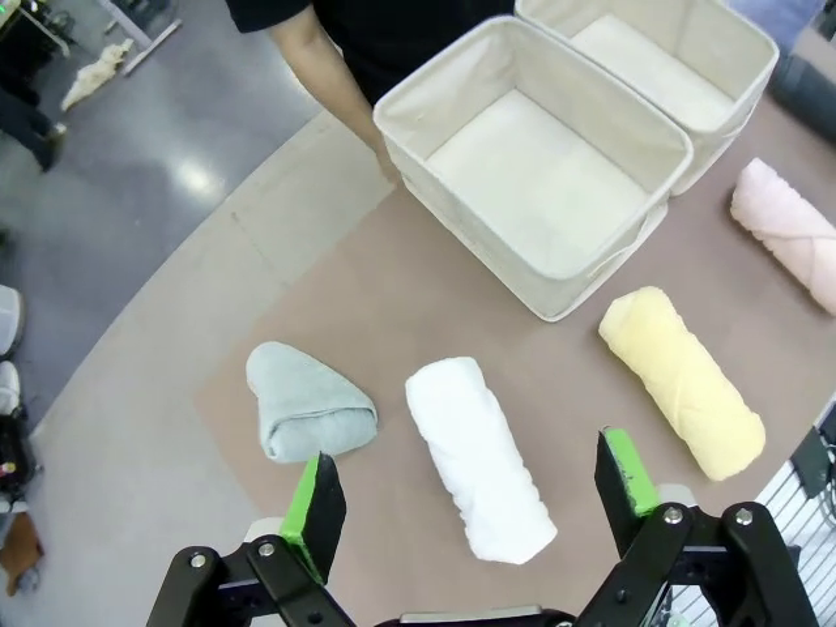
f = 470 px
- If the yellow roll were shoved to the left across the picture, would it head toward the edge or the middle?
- the middle
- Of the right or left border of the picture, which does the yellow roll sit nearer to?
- right
